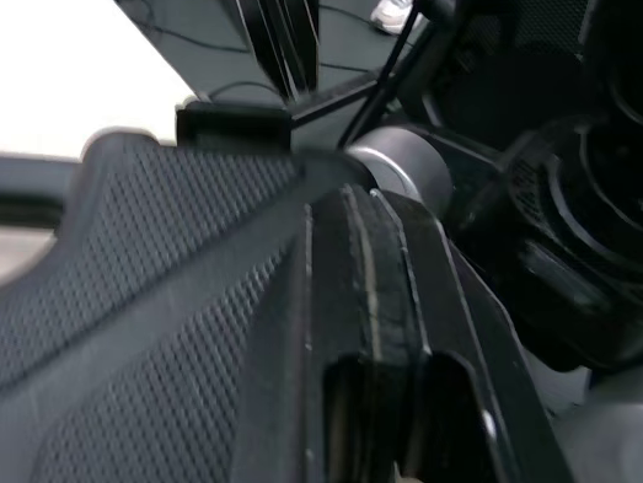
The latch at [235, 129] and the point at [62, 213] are 1.6 in apart.
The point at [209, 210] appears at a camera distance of 3.9 in.
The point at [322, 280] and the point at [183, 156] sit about 2.3 in from each other.
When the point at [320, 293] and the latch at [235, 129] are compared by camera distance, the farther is the latch at [235, 129].
